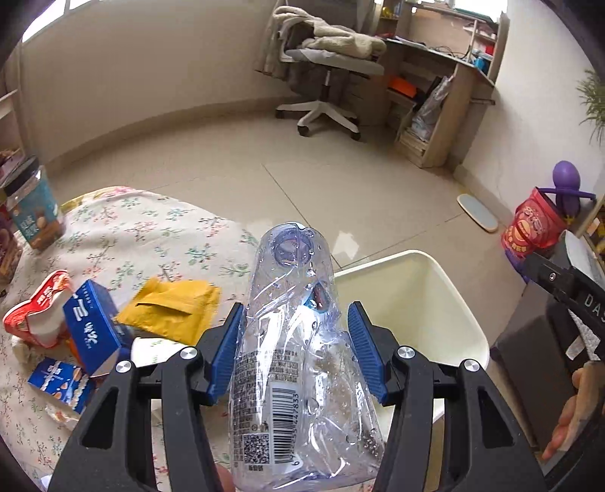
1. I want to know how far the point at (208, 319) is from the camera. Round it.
18 cm
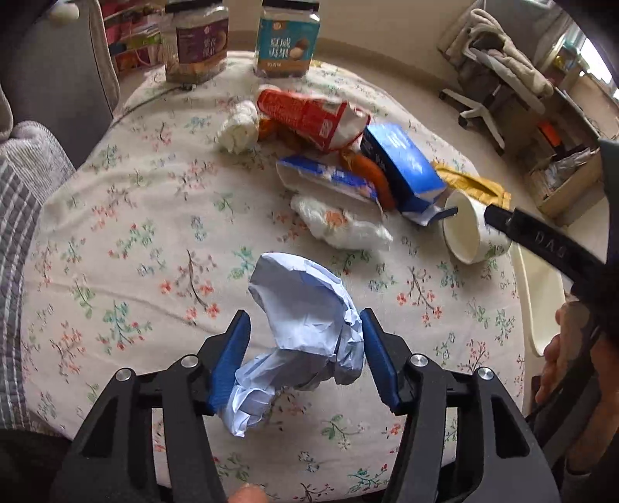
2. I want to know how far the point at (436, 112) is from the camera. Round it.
98 cm
